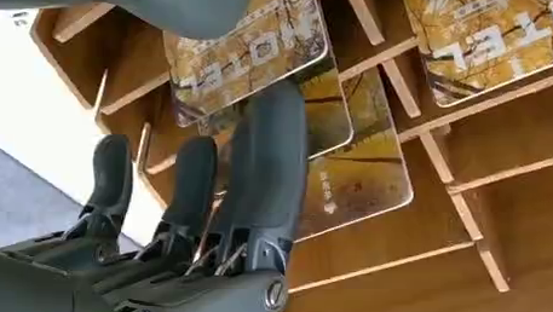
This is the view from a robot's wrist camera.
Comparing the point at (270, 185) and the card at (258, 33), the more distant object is the card at (258, 33).
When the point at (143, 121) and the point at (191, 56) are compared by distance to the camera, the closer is the point at (191, 56).
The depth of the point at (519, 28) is 13.0 cm.
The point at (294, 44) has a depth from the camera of 14.6 cm.
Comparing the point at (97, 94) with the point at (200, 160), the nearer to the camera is the point at (200, 160).
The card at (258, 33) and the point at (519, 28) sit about 6.7 cm from each other.
